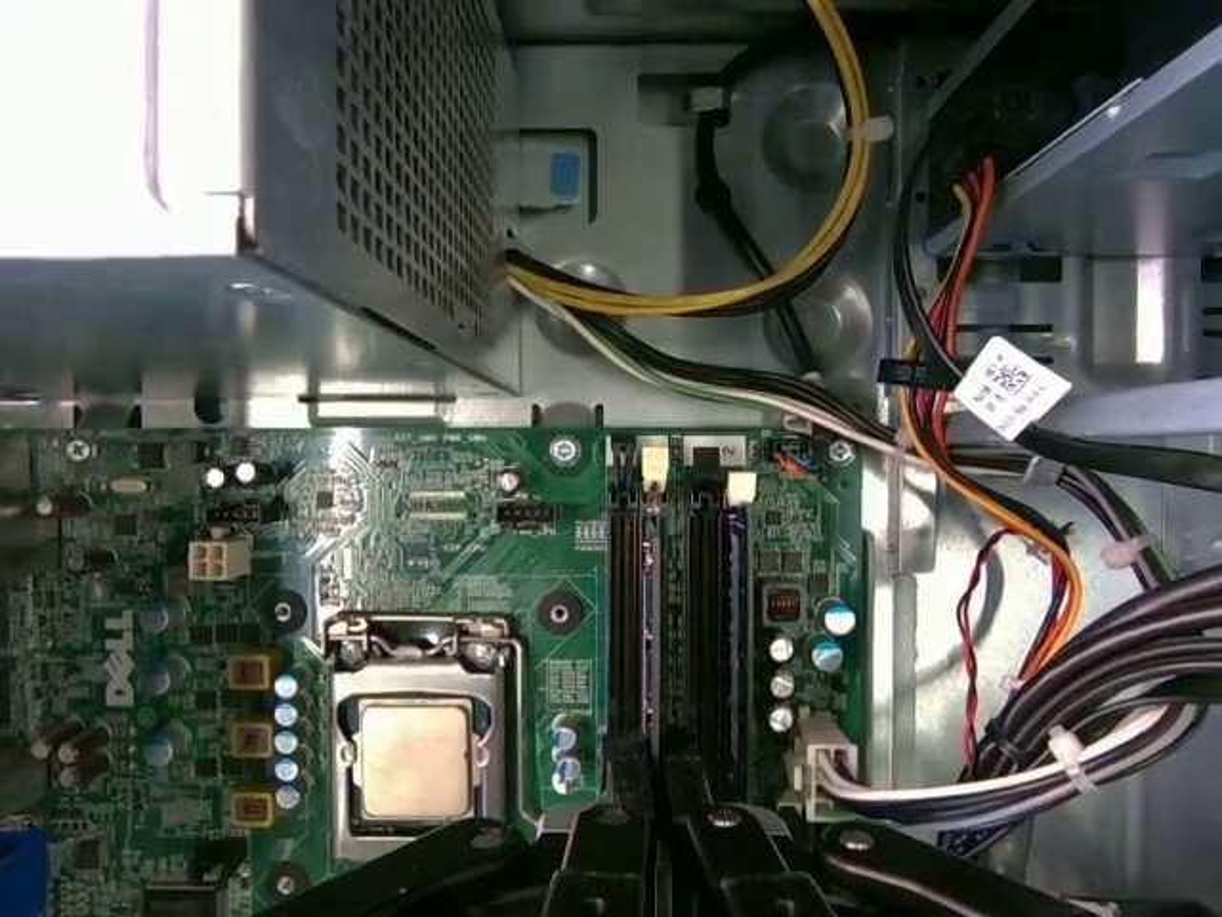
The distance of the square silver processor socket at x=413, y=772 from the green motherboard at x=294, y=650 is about 45mm.
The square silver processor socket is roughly 30mm across.
